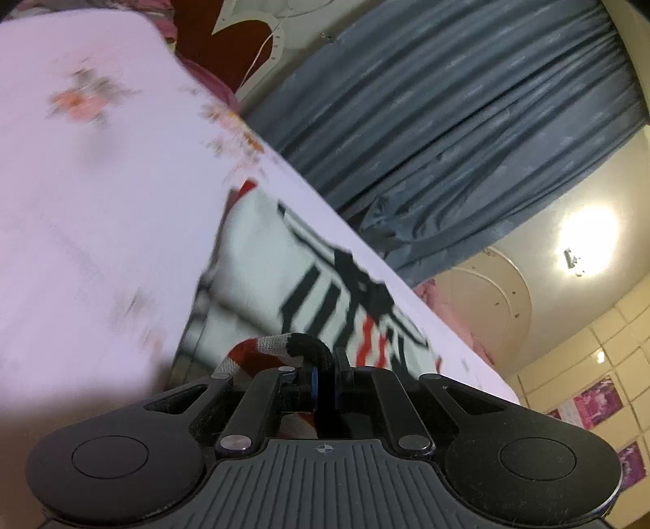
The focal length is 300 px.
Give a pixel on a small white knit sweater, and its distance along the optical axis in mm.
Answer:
(284,277), 332 mm

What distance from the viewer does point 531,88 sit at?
3.695 ft

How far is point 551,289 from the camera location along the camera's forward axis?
2043mm

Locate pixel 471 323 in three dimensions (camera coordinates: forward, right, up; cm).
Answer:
(223.3, 117.5, -33.0)

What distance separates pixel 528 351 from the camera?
98.13 inches

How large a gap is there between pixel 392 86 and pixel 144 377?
158.7 cm

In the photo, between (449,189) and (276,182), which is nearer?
(276,182)

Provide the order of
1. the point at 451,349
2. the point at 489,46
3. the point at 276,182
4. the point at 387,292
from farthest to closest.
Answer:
the point at 489,46 → the point at 451,349 → the point at 387,292 → the point at 276,182

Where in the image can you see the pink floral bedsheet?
(102, 204)

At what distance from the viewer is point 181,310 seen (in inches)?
8.23

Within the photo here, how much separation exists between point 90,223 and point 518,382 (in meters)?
3.522

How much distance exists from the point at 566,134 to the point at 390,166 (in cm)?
119.0

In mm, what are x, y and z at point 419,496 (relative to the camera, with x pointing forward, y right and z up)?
(45, 18, -40)

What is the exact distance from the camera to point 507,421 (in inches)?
2.43

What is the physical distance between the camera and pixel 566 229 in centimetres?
172.3

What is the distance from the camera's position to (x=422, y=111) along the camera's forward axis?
135.2 centimetres

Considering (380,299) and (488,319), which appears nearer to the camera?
(380,299)

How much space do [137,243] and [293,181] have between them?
35.3 centimetres

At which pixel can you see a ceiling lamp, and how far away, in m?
(585, 240), 1.761 m

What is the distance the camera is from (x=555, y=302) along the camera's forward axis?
6.952 feet
